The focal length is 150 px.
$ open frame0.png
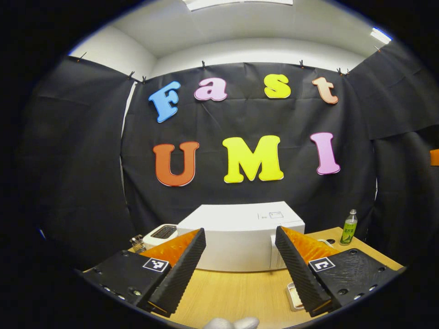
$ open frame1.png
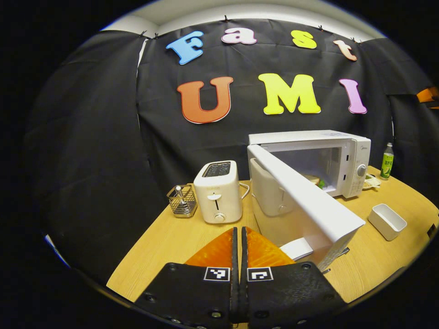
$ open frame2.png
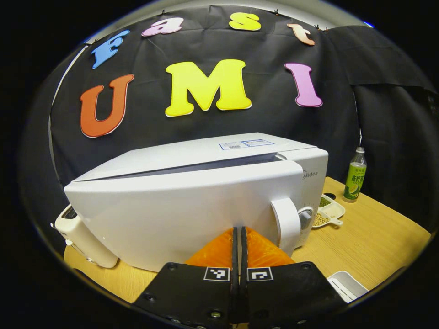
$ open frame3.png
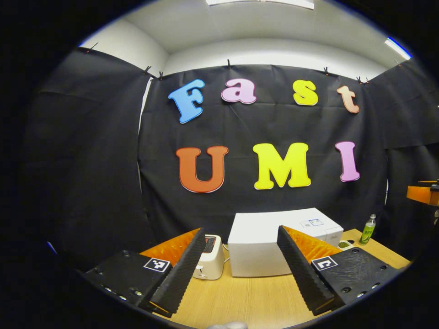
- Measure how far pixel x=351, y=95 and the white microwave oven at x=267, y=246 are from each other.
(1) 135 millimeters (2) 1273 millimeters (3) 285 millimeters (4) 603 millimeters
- (2)
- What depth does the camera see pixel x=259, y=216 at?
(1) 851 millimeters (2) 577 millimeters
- (2)
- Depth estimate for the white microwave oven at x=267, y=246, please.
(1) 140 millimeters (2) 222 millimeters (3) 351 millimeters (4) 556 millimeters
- (3)
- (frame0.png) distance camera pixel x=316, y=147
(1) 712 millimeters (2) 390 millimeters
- (1)
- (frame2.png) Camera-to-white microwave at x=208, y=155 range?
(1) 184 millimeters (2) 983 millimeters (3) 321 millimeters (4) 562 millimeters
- (1)
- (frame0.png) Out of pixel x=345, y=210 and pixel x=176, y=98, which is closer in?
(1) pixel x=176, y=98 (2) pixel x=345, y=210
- (2)
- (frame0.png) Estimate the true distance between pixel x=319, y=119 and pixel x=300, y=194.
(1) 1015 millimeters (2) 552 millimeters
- (2)
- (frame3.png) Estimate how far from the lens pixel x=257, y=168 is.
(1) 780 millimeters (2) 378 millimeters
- (1)
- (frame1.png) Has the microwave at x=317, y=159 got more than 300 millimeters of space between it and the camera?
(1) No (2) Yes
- (2)
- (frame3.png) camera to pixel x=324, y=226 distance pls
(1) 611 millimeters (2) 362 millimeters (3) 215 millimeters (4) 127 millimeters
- (2)
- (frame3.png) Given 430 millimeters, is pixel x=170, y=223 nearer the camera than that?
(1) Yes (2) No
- (2)
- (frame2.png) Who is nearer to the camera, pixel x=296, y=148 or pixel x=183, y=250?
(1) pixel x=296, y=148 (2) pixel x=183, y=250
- (2)
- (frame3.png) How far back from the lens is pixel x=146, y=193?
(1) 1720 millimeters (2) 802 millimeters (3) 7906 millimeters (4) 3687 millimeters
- (2)
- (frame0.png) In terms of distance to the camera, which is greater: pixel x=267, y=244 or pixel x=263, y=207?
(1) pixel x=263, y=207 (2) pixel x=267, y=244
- (1)
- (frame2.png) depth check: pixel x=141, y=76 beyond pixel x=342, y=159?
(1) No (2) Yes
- (1)
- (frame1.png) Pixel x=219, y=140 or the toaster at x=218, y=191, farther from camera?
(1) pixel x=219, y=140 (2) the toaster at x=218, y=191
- (1)
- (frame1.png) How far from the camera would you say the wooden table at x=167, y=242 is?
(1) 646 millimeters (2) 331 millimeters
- (2)
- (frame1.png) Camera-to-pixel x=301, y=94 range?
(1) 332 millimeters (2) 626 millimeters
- (2)
